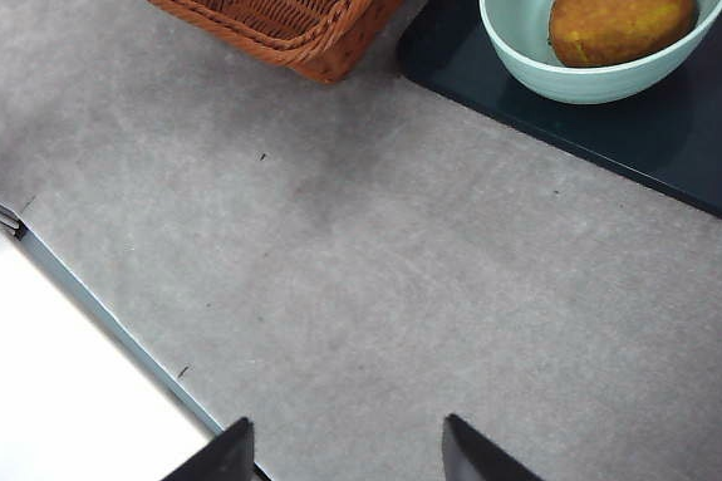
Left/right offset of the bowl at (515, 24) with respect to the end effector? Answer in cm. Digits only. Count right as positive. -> 10.0
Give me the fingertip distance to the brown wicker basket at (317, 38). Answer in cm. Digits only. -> 27.9
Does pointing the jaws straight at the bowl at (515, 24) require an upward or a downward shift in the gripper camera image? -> up
